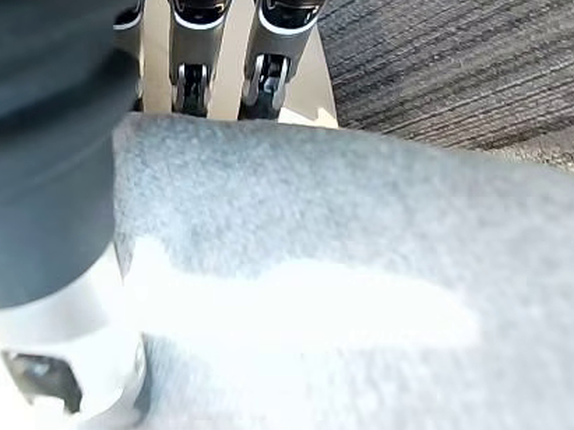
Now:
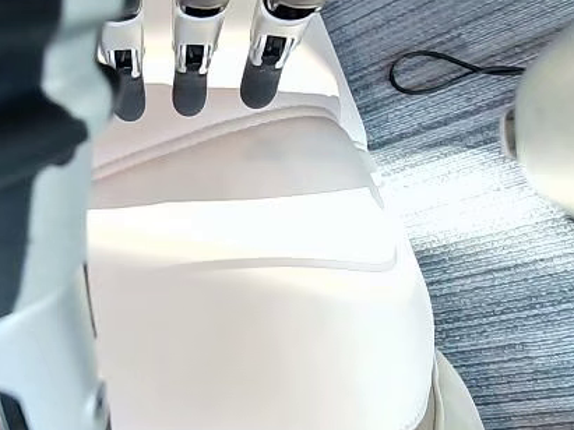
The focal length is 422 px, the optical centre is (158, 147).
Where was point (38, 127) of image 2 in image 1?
on the gripper
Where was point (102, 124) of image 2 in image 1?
moved
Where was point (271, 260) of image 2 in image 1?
out of view
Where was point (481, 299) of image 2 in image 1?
out of view
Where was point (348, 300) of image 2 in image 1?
out of view
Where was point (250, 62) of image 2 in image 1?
moved
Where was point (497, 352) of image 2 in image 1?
out of view
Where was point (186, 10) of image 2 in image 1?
on the gripper
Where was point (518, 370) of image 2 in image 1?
out of view
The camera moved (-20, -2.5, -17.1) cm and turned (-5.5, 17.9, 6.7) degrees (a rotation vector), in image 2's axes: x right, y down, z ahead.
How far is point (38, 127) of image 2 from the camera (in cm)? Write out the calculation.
Same point in image 1: it moves with the camera, so can't triangulate
Estimated depth ≈ 5.8 cm
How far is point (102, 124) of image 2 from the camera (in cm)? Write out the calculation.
Same point in image 1: it moved, so can't triangulate
Estimated depth ≈ 6.8 cm
